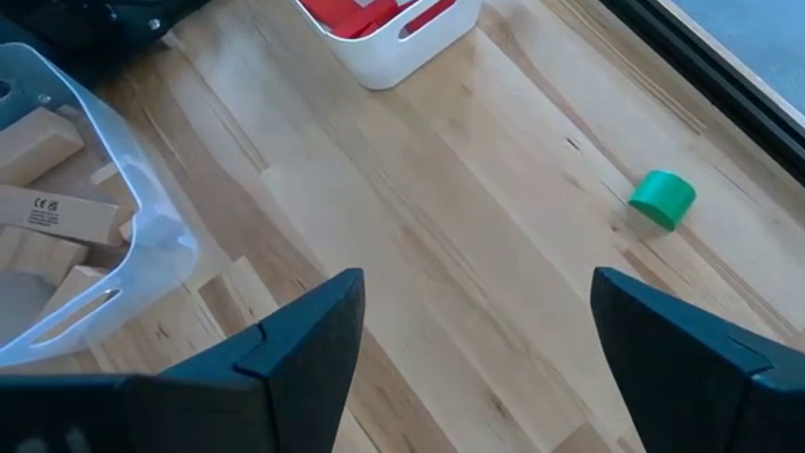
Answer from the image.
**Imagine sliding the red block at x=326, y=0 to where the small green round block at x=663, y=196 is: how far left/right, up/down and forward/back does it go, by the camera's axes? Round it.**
right 10 inches; down 6 inches; back 2 inches

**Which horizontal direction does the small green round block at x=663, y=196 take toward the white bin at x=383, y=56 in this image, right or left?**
left

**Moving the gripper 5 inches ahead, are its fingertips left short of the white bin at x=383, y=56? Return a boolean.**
true

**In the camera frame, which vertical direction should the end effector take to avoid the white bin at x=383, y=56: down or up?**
down

